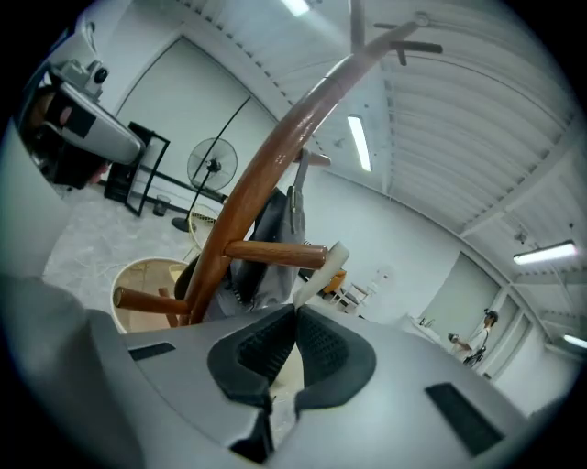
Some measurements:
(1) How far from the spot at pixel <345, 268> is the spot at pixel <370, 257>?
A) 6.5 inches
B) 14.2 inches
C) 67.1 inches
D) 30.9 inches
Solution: D)
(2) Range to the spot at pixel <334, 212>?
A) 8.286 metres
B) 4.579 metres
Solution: B)
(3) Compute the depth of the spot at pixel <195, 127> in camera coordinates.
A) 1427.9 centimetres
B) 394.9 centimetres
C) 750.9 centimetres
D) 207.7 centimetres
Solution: D)
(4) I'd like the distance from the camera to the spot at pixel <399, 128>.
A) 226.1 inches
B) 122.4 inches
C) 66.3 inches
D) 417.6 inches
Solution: C)
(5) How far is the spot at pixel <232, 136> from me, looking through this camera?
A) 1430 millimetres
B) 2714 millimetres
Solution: B)
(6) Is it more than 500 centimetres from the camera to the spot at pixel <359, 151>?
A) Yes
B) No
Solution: B)
